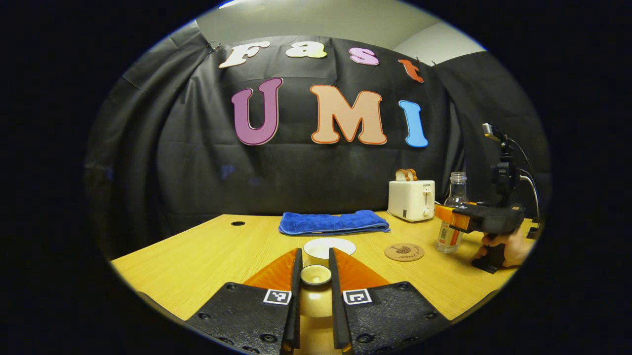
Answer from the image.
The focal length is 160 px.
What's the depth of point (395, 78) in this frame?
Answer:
Approx. 64.3 cm
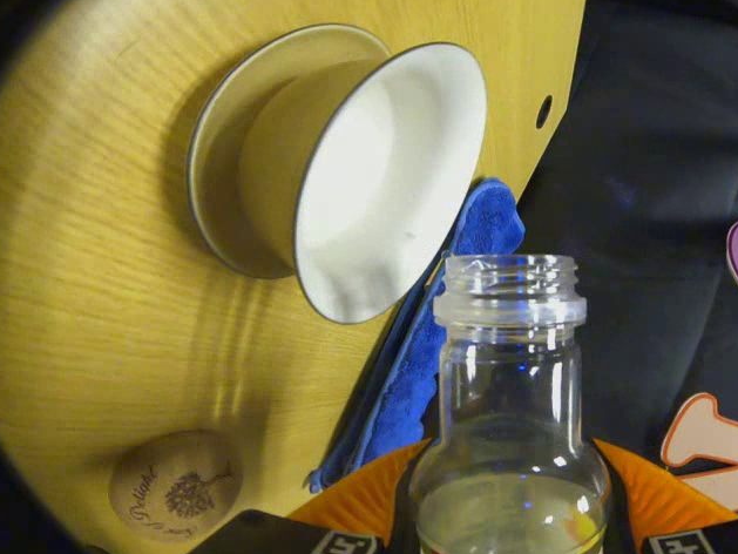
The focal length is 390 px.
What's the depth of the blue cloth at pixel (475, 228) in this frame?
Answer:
Approx. 34.3 cm
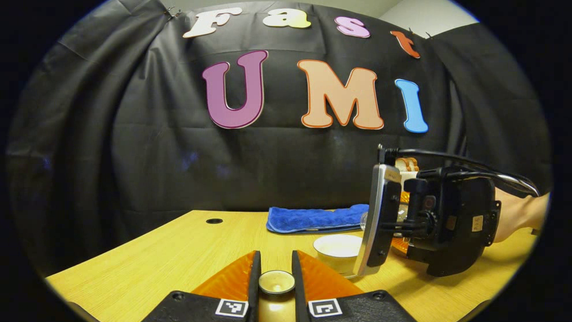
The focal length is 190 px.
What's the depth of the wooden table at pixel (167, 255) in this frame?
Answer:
Approx. 25.1 cm
